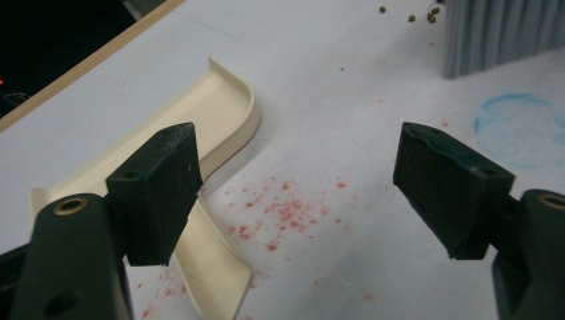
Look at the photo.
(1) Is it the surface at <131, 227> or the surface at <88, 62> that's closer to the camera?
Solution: Between the surface at <88, 62> and the surface at <131, 227>, the nearer to the camera turns out to be the surface at <131, 227>.
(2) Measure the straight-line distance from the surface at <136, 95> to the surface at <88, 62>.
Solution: The segment joining the surface at <136, 95> and the surface at <88, 62> has a length of 193 millimetres.
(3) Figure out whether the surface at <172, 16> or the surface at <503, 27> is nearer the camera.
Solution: In this photo, of the surface at <503, 27> and the surface at <172, 16>, the one closer to the camera is the surface at <503, 27>.
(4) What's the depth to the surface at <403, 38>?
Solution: The camera is separated from the surface at <403, 38> by 214 millimetres.
